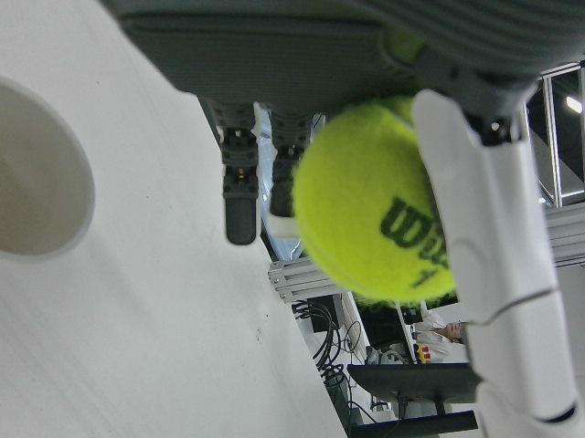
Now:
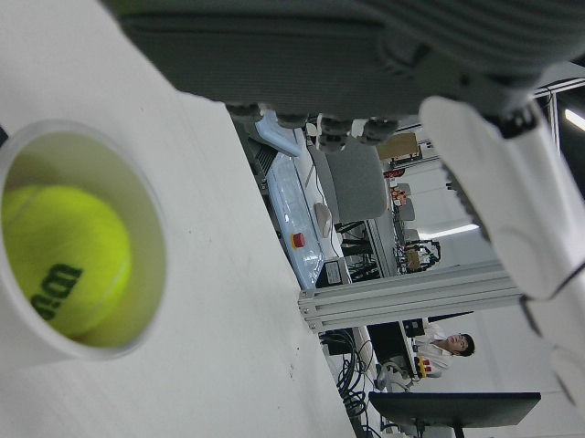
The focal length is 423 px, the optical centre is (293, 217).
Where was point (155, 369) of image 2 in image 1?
[106, 313]
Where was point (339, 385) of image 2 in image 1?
[316, 356]
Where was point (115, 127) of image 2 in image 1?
[68, 96]
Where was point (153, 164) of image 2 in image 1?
[108, 132]
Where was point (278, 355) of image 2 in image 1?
[244, 319]
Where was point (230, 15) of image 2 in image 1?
on the gripper
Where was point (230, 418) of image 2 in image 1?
[187, 367]
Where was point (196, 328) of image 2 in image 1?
[152, 282]
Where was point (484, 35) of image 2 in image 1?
on the gripper
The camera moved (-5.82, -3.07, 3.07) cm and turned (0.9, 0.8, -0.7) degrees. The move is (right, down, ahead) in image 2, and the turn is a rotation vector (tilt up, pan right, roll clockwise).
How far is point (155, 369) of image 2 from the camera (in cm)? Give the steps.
In image 1: (106, 313)
Lens distortion: small
With the camera's turn undone = (106, 313) rotated by (-0.9, -0.8, 0.7) degrees = (97, 318)
Parallax in x = 97 - 155 = -58 px
Pixels from centre = 97 - 293 = -196 px
Depth = (focal length * move right - pixels from centre * move ahead) / parallax = (423 * (-5.82) - (-196) * 3.07) / (-58) = (-2461.86 - (-601.72)) / (-58) = -1860.14 / (-58) = 32.1 cm
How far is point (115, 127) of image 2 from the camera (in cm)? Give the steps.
In image 1: (68, 96)
Lens distortion: small
With the camera's turn undone = (68, 96) rotated by (-0.9, -0.8, 0.7) degrees = (63, 99)
Parallax in x = 63 - 115 = -52 px
Pixels from centre = 63 - 293 = -230 px
Depth = (focal length * move right - pixels from centre * move ahead) / parallax = (423 * (-5.82) - (-230) * 3.07) / (-52) = (-2461.86 - (-706.1)) / (-52) = -1755.76 / (-52) = 33.8 cm
